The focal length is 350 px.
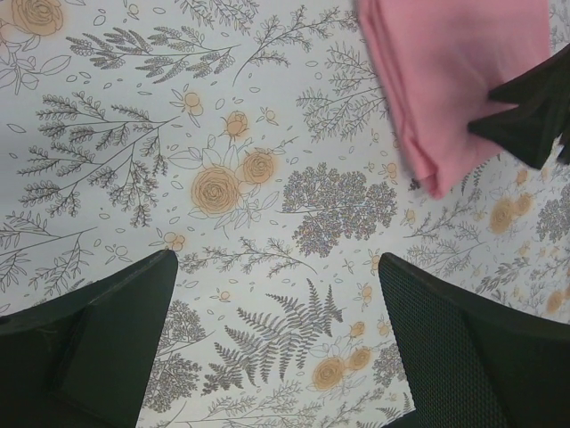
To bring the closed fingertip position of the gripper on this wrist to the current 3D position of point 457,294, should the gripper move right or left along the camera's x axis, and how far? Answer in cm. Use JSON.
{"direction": "right", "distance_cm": 5.1}

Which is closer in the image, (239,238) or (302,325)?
(239,238)

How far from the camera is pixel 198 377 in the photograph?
315 mm

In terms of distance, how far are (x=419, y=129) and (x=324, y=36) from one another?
4.96 inches

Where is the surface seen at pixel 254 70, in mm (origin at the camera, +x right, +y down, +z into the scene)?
(-19, -115, 274)

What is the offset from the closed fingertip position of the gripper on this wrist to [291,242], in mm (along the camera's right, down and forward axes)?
(14, 5, 172)

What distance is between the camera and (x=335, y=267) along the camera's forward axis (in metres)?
0.349

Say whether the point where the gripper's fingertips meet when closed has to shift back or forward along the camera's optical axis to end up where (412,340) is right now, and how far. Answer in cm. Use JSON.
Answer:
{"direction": "back", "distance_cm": 3.8}

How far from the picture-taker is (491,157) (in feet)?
1.301

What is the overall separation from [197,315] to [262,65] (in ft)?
0.701

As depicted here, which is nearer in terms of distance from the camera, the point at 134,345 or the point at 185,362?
the point at 134,345

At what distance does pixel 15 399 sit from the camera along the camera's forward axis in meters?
0.063

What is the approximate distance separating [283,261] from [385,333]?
0.168 metres

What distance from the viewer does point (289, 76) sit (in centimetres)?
28.6

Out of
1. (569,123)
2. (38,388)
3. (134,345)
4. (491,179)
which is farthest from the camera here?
(491,179)

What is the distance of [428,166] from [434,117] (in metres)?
0.048

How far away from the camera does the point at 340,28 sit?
29.4 cm

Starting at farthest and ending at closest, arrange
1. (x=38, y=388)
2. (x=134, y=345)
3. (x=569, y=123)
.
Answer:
(x=569, y=123)
(x=134, y=345)
(x=38, y=388)

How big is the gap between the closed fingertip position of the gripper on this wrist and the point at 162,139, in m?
0.157

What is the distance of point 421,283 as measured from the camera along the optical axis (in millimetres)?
105

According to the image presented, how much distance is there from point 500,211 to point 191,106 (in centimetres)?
39.1

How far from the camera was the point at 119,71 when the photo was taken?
238 millimetres

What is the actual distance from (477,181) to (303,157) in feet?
0.764

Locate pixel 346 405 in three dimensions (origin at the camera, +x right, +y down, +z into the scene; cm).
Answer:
(8.0, 21.7, 40.0)

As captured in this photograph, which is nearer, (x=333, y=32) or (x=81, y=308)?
(x=81, y=308)

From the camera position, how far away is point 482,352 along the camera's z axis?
73mm

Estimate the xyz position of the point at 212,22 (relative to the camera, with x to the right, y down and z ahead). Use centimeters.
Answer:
(-4.8, -14.2, 25.4)
